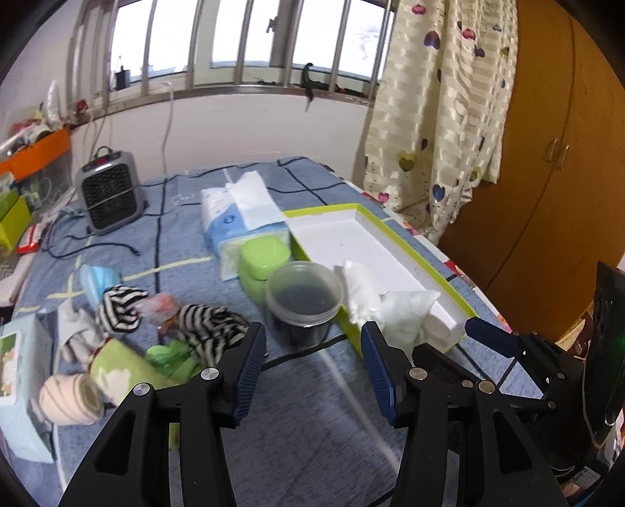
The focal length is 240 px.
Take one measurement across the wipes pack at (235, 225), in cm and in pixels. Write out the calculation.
Actual span ≈ 9.7 cm
Edge pixels: (204, 239), (278, 208)
Apparent span = √((278 − 204)² + (239 − 208)²) = 80 px
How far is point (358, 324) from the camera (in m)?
0.21
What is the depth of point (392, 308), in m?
0.23
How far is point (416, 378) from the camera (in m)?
0.07
